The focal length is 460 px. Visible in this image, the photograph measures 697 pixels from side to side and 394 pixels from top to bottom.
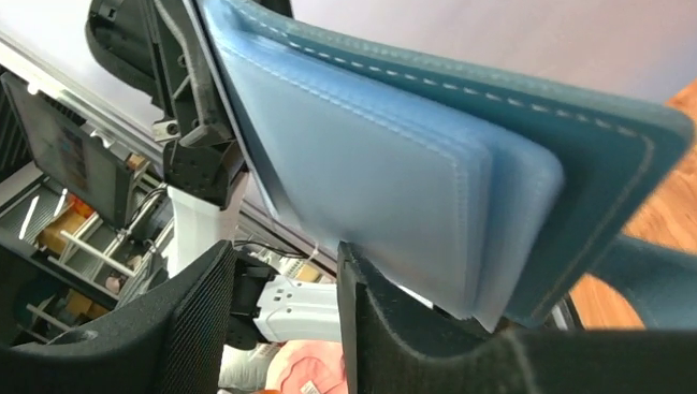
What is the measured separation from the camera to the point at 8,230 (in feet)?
12.725

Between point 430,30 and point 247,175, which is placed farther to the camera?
point 430,30

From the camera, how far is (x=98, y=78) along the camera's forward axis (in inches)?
26.81

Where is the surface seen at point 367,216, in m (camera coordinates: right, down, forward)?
(0.005, 0.006, 0.134)

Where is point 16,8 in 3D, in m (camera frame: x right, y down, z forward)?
(-0.489, -0.280, 0.630)

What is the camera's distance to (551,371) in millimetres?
34

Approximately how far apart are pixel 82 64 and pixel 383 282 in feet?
2.406

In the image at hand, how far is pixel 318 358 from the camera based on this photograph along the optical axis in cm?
74.5

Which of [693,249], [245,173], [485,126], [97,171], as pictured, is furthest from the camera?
[97,171]

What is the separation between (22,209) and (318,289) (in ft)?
15.043

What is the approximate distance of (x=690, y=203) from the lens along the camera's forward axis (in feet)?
1.579

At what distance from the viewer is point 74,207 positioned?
4.020 m

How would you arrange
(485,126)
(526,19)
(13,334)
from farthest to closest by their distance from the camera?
(13,334), (526,19), (485,126)

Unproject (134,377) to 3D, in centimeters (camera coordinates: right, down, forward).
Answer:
(-2.9, 2.5, 6.0)

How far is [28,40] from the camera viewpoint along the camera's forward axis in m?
0.656

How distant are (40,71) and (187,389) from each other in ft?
2.516

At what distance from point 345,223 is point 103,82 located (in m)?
0.683

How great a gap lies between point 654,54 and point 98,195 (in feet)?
2.673

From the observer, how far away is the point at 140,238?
170.97 inches

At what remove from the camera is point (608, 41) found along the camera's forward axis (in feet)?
1.950

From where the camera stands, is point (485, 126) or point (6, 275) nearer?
point (485, 126)

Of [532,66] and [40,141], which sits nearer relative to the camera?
[532,66]

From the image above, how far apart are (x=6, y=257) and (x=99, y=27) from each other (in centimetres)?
476.8
